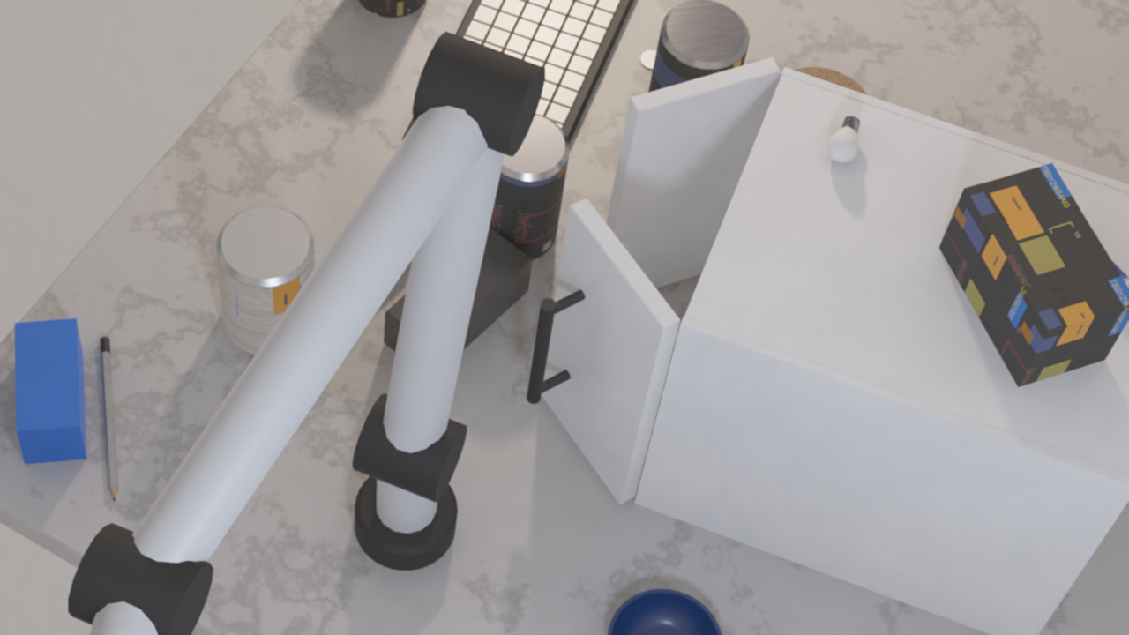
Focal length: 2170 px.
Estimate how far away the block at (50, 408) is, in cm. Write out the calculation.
True size ≈ 10.7 cm
Edges: (47, 320), (52, 461)
Size in pixels = √((52 − 47)² + (461 − 320)²) = 141 px
Distance = focal length × true size ÷ size in pixels = 2170 × 10.7 ÷ 141 = 164.7 cm
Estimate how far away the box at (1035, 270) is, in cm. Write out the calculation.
True size ≈ 14.1 cm
Edges: (984, 181), (1088, 364)
Size in pixels = √((1088 − 984)² + (364 − 181)²) = 210 px
Distance = focal length × true size ÷ size in pixels = 2170 × 14.1 ÷ 210 = 145.7 cm
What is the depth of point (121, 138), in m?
2.65
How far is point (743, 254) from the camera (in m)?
1.49
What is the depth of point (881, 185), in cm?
153.0
